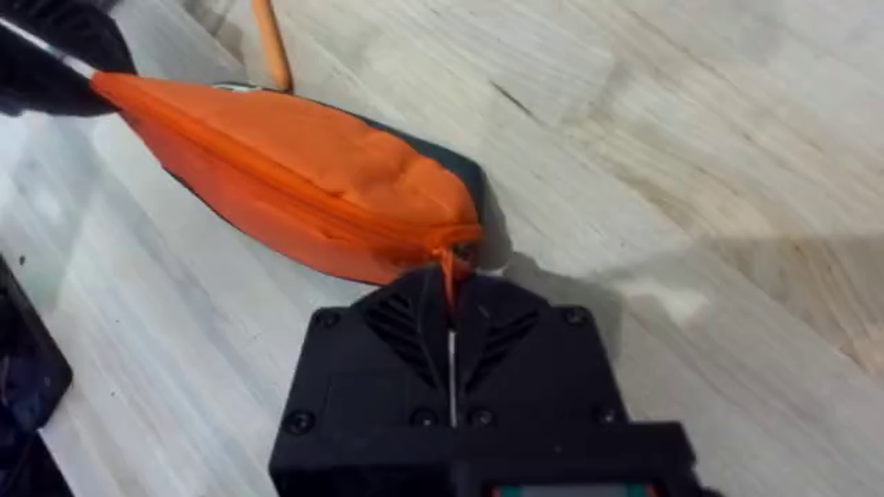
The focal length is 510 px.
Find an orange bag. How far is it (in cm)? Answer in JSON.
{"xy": [354, 195], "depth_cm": 21.9}
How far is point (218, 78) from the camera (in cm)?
35.2
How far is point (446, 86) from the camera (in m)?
0.281
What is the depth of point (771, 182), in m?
0.218
